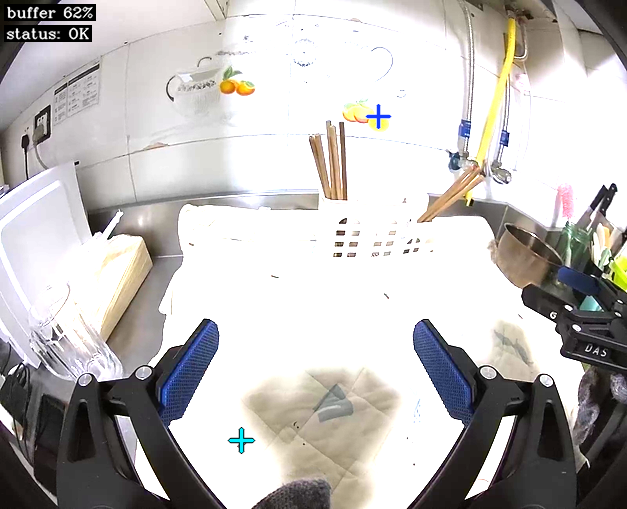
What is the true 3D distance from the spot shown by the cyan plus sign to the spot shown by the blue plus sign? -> 54.2 cm
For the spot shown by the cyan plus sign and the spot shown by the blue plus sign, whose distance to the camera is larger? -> the spot shown by the blue plus sign
